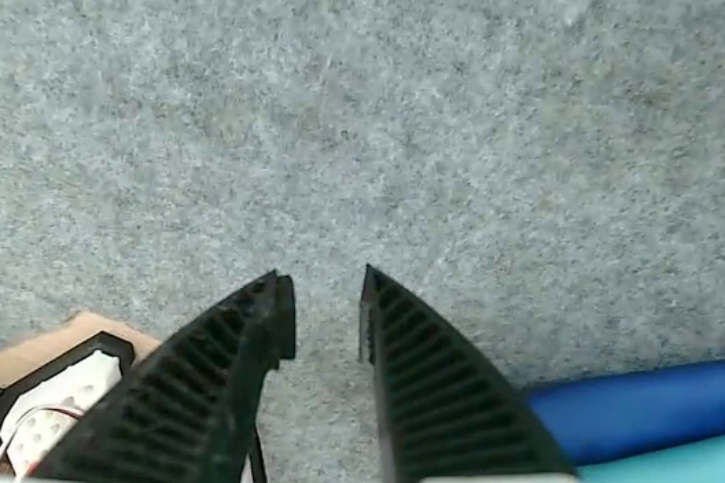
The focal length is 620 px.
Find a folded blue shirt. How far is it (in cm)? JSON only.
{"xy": [648, 405], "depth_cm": 23.5}
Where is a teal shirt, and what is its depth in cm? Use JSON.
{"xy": [688, 480], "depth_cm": 22.9}
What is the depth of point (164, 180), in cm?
21.9
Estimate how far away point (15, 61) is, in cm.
20.3
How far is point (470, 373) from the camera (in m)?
0.101
